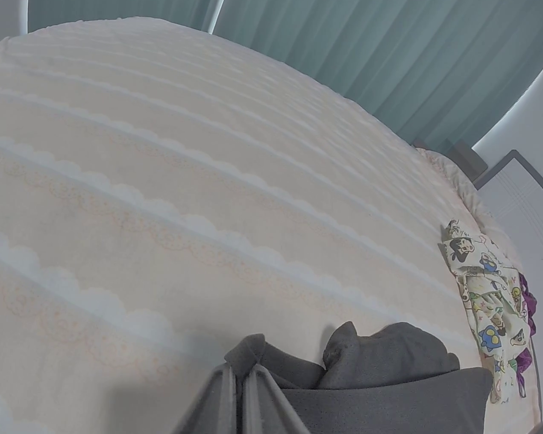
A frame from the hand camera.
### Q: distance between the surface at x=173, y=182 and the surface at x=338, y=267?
6.2 in

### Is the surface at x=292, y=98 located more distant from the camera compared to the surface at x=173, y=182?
yes

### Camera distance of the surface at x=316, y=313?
5.9 in

